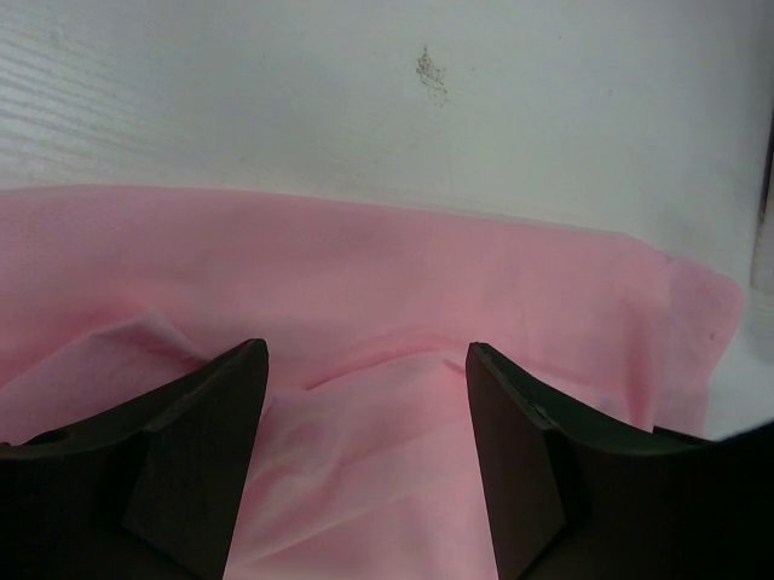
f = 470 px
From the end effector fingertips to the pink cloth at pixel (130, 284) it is 71 mm.
